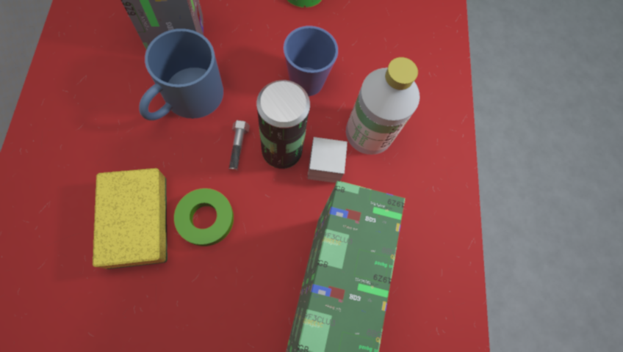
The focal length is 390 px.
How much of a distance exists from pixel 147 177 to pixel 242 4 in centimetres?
30.2

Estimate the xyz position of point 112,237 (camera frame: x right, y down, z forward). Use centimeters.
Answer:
(-21.8, 6.7, 42.8)

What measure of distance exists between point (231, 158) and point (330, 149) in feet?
0.42

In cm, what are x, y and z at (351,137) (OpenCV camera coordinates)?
(5.2, -5.0, 51.0)

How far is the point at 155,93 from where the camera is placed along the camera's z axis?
1.476ft

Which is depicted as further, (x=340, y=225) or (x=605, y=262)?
(x=605, y=262)

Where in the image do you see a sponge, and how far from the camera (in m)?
[130, 219], 0.435 m

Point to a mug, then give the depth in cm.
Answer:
[182,67], 52.9 cm

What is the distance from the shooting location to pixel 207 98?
48.7 cm

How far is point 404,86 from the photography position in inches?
15.47

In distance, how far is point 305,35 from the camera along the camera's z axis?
0.50 metres

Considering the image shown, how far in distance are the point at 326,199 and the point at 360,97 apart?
0.452ft

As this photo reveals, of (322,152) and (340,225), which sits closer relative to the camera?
(340,225)

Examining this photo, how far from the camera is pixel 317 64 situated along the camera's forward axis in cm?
53.9

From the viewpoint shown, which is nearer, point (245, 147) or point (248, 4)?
point (245, 147)

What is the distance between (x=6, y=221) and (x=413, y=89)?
1.606ft

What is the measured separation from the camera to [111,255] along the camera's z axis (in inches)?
16.61

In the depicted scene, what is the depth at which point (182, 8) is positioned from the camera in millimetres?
457

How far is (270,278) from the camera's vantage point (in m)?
0.46

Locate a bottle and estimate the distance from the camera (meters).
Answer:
(383,106), 0.416 meters

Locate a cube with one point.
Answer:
(327,160)
